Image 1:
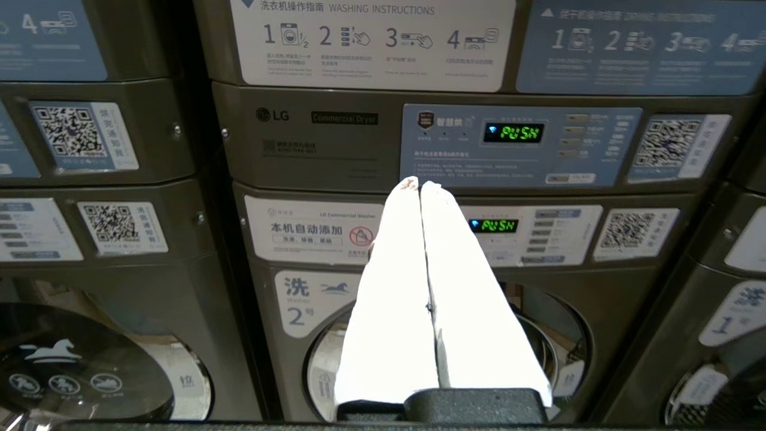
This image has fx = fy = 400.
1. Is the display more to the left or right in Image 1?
right
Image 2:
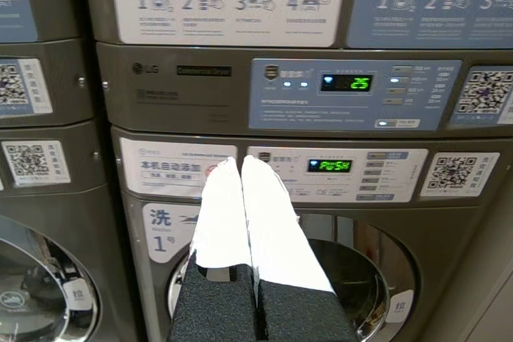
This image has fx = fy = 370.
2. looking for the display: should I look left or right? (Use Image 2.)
right
